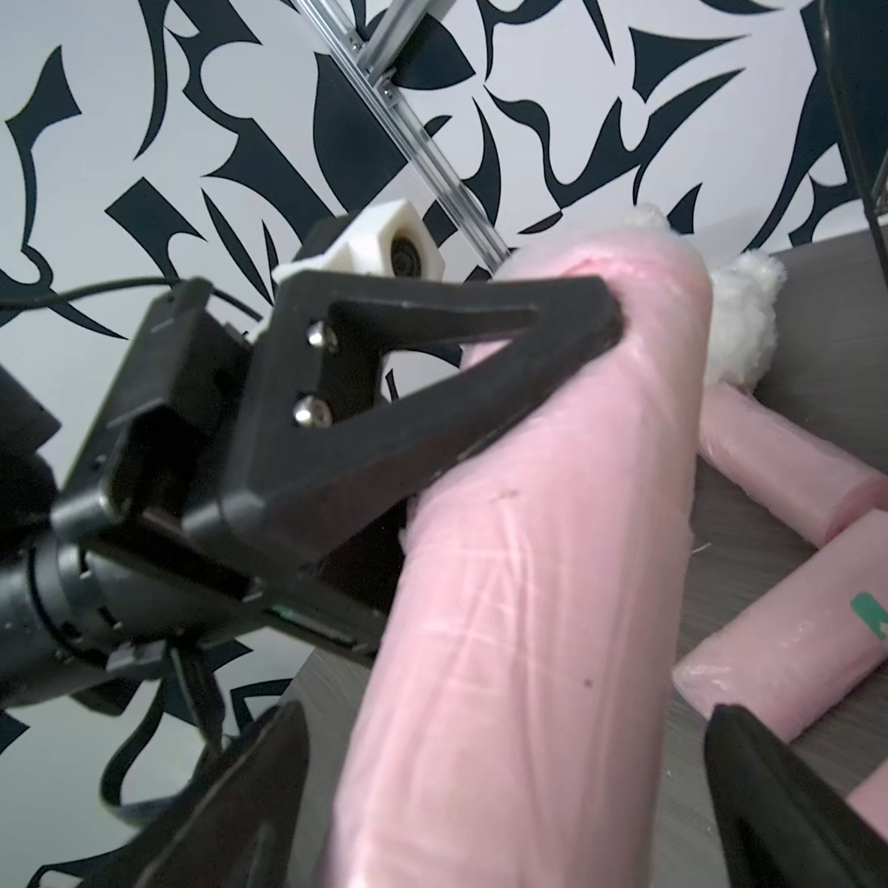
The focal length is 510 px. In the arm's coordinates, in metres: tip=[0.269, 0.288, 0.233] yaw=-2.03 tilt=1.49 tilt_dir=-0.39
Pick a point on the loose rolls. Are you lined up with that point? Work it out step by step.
Loose rolls: at (828, 610)
Where the gripper would land if it went straight down: (518, 729)
Gap right in the image: about 0.052 m
Gap up in the image: about 0.108 m
Image right, in the arm's axes = (cos(yaw), sin(yaw)) = (cos(-2.03), sin(-2.03)) = (-0.443, -0.896)
Image up, in the arm's axes = (-sin(yaw), cos(yaw)) = (0.896, -0.443)
Move = gap right * image right + gap up * image up = 0.052 * (-0.443, -0.896) + 0.108 * (0.896, -0.443) = (0.074, -0.094) m
New position = tip + move = (0.269, 0.288) + (0.074, -0.094) = (0.343, 0.194) m
Distance to move = sqrt(0.074^2 + (-0.094)^2) = 0.120 m
Lined up (within 0.02 m)? 0.120 >= 0.02, so no
